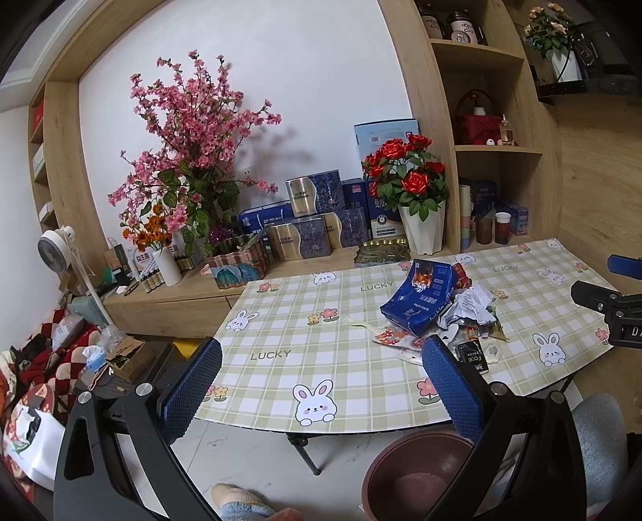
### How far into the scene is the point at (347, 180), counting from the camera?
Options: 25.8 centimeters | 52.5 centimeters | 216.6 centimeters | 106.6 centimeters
106.6 centimeters

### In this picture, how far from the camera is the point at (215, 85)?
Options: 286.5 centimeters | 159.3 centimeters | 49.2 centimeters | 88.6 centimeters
88.6 centimeters

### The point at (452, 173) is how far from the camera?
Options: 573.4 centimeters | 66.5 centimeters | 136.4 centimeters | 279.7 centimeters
66.5 centimeters

